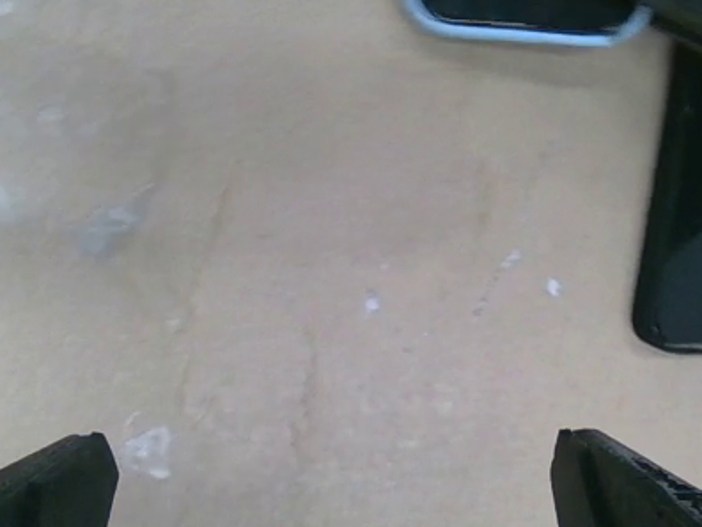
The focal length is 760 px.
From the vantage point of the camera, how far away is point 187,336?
0.234 meters

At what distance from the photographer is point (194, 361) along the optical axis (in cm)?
23.6

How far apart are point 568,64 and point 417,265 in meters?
0.087

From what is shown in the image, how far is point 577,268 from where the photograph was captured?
28.0cm

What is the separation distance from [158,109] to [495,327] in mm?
135

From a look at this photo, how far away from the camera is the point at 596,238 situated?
281 millimetres

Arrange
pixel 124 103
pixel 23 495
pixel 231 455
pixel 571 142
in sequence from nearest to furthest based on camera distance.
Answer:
1. pixel 23 495
2. pixel 124 103
3. pixel 231 455
4. pixel 571 142

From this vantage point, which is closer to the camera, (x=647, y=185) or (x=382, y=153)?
(x=382, y=153)

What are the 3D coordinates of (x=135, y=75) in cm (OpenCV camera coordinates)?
(-6.0, -5.2, 21.9)

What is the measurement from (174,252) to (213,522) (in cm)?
8.9

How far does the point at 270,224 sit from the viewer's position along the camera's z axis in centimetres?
23.8

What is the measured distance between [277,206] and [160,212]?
35mm

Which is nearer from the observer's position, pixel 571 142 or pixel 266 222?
pixel 266 222

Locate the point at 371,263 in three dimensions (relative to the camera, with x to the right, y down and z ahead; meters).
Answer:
(0.007, 0.000, 0.251)

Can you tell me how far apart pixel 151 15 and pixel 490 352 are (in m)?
0.155

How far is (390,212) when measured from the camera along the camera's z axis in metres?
0.251

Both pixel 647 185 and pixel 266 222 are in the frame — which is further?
pixel 647 185

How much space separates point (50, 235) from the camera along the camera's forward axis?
217 millimetres

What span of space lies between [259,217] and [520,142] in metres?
0.094

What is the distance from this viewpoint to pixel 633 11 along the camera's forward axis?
25.7 cm

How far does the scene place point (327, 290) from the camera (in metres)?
0.247

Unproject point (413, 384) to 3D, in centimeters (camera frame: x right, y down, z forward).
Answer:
(2.2, 4.2, 26.4)

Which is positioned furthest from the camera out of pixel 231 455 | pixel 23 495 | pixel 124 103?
pixel 231 455
